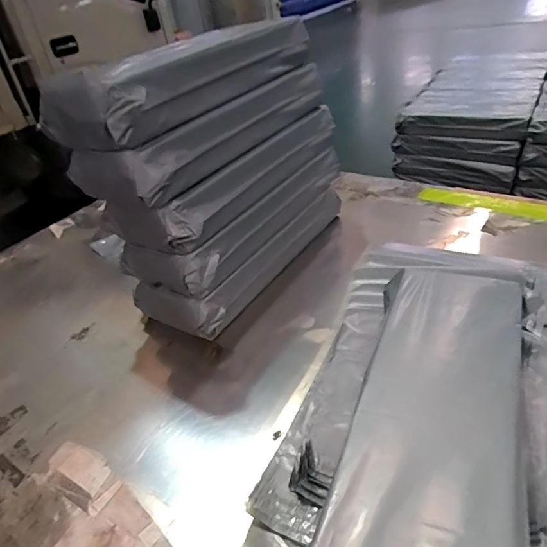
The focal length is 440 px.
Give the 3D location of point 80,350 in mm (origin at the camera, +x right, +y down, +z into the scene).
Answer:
(-416, 166, 948)

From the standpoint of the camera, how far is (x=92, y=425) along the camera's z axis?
819 mm

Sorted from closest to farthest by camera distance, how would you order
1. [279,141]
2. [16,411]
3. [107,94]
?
[107,94] < [16,411] < [279,141]

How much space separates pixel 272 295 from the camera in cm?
109.6

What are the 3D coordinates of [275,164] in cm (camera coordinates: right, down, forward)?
(0.4, -26.5, 107.1)

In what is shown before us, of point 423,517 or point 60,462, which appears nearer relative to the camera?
point 423,517

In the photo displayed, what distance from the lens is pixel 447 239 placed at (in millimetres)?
1175

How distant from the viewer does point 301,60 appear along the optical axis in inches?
45.28

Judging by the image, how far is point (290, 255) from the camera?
45.94 inches

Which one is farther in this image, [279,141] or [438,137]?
[438,137]

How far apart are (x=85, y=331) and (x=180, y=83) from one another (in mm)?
587

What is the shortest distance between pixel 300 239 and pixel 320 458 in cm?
64.4

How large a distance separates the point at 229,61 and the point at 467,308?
72.1cm

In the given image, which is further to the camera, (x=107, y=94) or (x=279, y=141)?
(x=279, y=141)

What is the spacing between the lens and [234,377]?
102.7 cm

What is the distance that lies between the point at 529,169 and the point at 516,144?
5.79 inches

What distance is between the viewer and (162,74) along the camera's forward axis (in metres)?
0.803

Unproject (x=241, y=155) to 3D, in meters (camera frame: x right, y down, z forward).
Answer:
(-0.072, -0.268, 1.000)

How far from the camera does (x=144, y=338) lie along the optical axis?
3.224ft

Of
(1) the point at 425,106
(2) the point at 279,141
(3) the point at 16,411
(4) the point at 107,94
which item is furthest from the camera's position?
(1) the point at 425,106

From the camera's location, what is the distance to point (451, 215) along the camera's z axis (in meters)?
1.279

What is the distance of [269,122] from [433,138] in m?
1.679

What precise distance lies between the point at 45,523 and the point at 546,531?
0.696 meters
